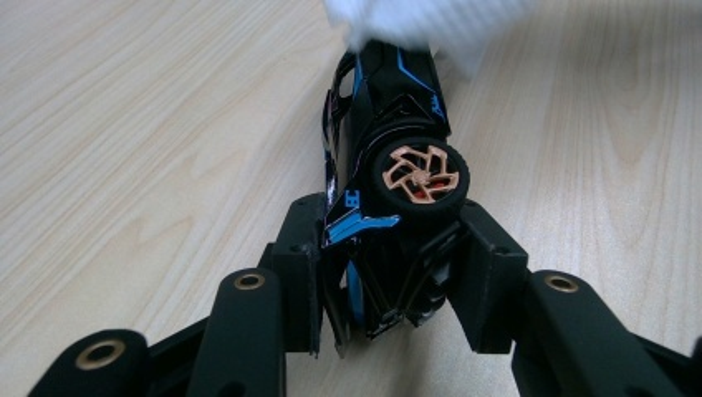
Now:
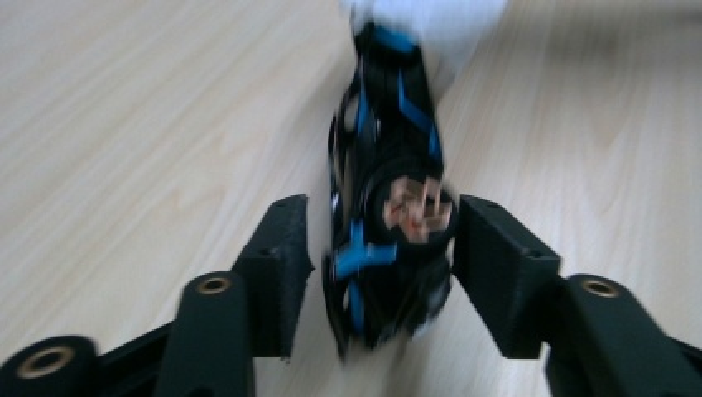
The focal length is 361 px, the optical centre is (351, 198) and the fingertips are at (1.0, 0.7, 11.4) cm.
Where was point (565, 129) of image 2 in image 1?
[582, 148]
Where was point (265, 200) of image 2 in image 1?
[239, 228]
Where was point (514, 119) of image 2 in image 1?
[522, 135]
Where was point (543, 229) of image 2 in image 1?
[561, 264]
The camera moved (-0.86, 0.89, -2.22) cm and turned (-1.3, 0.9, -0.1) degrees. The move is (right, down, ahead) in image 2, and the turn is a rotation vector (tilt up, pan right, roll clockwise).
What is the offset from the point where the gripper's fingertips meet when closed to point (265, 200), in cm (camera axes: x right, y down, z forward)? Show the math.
Match in image 1: (239, 228)
Lens distortion: small
With the camera's turn undone = (239, 228) rotated by (1.3, -0.9, 0.1) degrees = (233, 220)
Parallax in x = 233 - 265 = -32 px
Pixels from centre = 233 - 351 = -118 px
Depth = (focal length * move right - pixels from centre * move ahead) / parallax = (361 * (-0.86) - (-118) * (-2.22)) / (-32) = (-310.46 - 261.96) / (-32) = -572.42 / (-32) = 17.9 cm
Right of the camera = (x - centre x) * depth / focal length = (265 - 351) * 17.9 / 361 = -4.3 cm
Down from the camera = (y - centre y) * depth / focal length = (200 - 198) * 17.9 / 361 = 0.1 cm
Offset = (right, down, depth) - fingertips = (-4.3, 0.1, 17.9) - (1.0, 0.7, 11.4) = (-5.3, -0.6, 6.5) cm
If I closed now, would that point be between the fingertips? no
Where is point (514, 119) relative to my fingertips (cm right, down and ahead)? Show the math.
Match in image 1: (522, 135)
Lens distortion: small
With the camera's turn undone = (522, 135) rotated by (1.3, -0.9, 0.1) degrees = (516, 127)
Parallax in y = 127 - 119 = 8 px, too small to triangulate
Depth by eye ≈ 19.2 cm
Right of the camera = (x - centre x) * depth / focal length = (514 - 351) * 19.2 / 361 = 8.7 cm
Down from the camera = (y - centre y) * depth / focal length = (119 - 198) * 19.2 / 361 = -4.2 cm
Offset = (right, down, depth) - fingertips = (8.7, -4.2, 19.2) - (1.0, 0.7, 11.4) = (7.7, -4.9, 7.8) cm
If I closed now, would that point be between the fingertips? no
